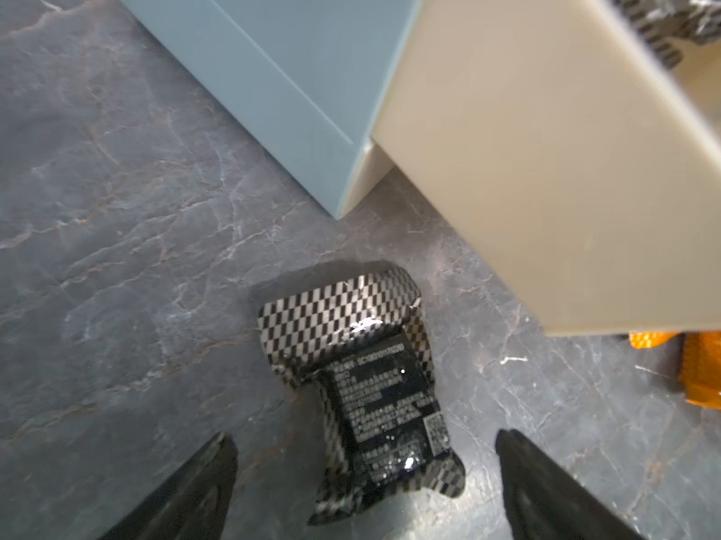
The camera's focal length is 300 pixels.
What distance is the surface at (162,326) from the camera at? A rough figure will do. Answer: about 0.11 metres
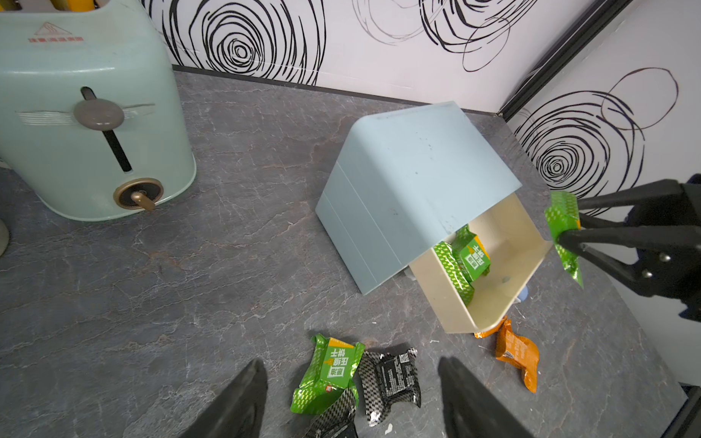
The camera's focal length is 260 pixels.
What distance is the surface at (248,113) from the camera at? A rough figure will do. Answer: about 0.41 metres
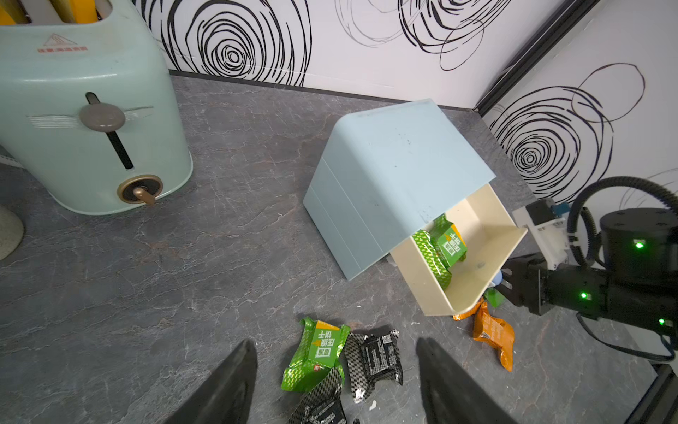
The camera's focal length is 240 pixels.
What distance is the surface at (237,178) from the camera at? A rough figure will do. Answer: about 0.35 metres
